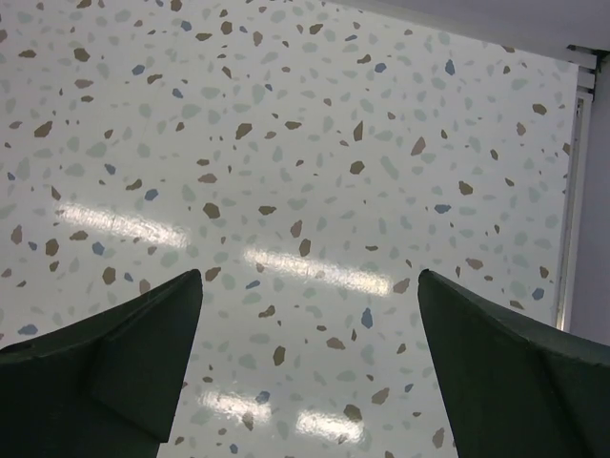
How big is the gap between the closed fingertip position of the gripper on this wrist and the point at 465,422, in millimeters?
72

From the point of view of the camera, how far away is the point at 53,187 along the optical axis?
417mm

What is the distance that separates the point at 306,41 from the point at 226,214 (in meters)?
0.240

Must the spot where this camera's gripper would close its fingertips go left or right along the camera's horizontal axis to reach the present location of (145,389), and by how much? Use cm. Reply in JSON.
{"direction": "left", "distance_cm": 4.4}

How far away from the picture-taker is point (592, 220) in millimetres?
448

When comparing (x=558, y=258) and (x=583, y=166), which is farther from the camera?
(x=583, y=166)

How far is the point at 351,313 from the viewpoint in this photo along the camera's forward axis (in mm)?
411

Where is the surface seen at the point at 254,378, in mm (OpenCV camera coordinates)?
(-62, 151, 394)

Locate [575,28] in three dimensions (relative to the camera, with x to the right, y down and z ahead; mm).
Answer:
(338, -266, 477)

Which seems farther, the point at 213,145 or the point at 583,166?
the point at 583,166

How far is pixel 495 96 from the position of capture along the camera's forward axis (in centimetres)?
46.7

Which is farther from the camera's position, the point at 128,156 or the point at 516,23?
the point at 516,23

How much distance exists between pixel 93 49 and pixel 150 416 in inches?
19.48

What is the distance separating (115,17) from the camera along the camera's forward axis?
1.504 ft

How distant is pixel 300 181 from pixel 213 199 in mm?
102

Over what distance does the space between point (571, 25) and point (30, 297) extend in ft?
2.360

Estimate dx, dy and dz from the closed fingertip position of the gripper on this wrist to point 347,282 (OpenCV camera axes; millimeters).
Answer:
(40, 35, 268)

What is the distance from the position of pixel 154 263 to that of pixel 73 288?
0.089 metres

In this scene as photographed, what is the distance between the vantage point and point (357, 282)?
0.418 m

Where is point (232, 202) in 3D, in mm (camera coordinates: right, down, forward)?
(-91, -36, 426)

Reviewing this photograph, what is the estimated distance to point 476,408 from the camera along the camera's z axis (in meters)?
0.098

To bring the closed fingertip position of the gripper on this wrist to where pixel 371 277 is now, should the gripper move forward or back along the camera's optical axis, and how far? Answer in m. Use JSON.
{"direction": "forward", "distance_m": 0.270}

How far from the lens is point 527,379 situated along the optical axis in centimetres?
7.5

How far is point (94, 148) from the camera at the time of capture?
428 millimetres

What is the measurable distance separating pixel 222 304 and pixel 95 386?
1.100 feet
